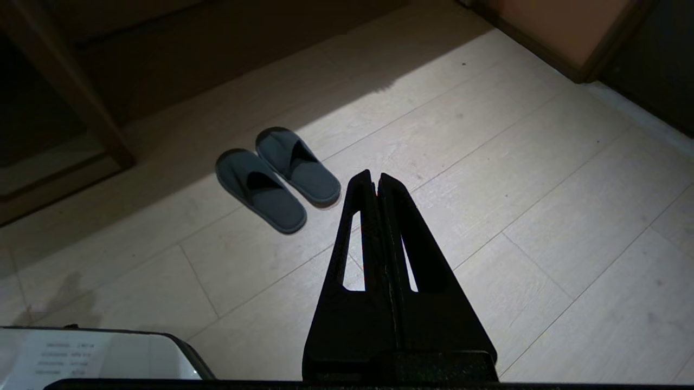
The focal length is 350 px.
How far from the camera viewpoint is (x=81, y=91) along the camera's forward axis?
660mm

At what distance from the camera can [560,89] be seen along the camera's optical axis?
105.4 cm

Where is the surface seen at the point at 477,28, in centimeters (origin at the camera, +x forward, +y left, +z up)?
(119.3, -43.6, 56.8)

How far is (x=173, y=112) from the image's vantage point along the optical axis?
0.938 meters

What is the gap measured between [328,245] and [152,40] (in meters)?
0.882

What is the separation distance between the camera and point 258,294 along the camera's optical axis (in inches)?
27.60

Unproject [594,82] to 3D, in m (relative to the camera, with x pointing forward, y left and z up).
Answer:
(1.078, -0.758, 0.349)

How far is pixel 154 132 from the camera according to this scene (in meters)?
0.901

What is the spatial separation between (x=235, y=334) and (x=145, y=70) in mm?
816

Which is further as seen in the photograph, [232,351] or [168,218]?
[168,218]

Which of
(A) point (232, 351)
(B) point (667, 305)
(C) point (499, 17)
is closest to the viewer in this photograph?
(A) point (232, 351)

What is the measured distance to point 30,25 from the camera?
55.0cm

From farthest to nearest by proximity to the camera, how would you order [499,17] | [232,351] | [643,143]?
1. [499,17]
2. [643,143]
3. [232,351]

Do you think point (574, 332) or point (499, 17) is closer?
point (574, 332)

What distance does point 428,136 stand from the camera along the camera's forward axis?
3.066ft

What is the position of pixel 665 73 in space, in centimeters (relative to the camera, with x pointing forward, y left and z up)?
(94.6, -85.7, 32.9)

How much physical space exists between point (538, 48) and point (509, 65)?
4.73 inches

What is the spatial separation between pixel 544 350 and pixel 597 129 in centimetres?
65.8

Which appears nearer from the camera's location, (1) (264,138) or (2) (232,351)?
(2) (232,351)

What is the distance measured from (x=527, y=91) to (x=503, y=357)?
767mm

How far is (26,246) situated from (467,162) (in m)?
1.013

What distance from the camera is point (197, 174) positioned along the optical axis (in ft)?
2.762

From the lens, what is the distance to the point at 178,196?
0.808 metres
